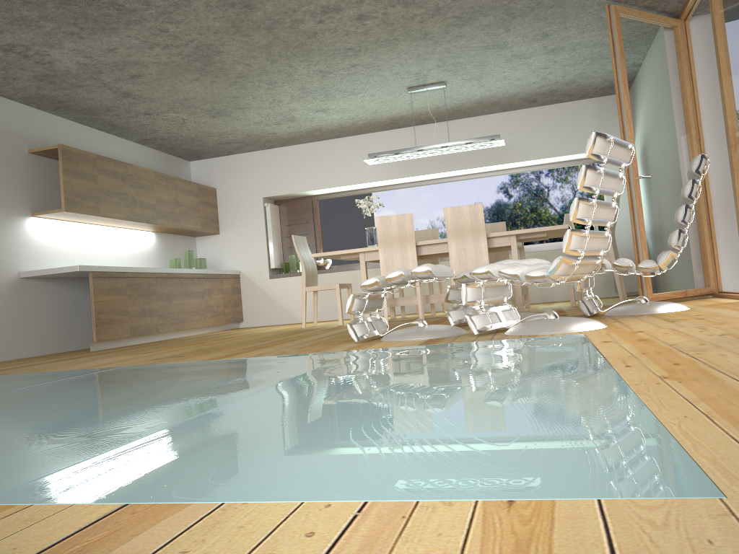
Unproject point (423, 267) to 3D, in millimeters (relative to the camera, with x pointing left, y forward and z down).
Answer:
(-310, 3690, 54)

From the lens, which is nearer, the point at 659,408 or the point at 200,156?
the point at 659,408

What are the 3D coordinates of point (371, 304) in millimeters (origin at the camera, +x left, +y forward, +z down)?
(-11, 4067, 294)

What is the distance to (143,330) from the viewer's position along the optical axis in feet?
21.9

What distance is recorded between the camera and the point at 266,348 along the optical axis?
414 centimetres

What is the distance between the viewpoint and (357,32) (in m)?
5.28

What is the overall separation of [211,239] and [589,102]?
5.37 meters

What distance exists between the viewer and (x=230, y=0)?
14.8 ft

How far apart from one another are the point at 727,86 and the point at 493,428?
435 cm

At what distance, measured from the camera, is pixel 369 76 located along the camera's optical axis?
6371 mm

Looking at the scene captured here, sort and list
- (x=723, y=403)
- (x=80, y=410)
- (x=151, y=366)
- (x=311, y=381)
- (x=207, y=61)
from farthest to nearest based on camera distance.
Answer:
(x=207, y=61), (x=151, y=366), (x=311, y=381), (x=80, y=410), (x=723, y=403)

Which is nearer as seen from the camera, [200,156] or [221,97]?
[221,97]

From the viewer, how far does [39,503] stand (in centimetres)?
100

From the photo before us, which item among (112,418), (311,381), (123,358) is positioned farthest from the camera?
(123,358)

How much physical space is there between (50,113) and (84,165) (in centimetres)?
71

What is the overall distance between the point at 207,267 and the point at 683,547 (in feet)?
29.1

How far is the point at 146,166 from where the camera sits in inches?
321

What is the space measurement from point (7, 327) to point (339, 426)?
5435 mm

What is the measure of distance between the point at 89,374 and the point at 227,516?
2.84 m

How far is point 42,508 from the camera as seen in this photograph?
0.98 meters

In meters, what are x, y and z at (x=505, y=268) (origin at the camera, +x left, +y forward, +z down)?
(-0.73, 3.41, 0.06)

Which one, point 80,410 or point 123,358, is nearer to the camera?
point 80,410

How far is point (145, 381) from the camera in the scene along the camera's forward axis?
2.77 meters
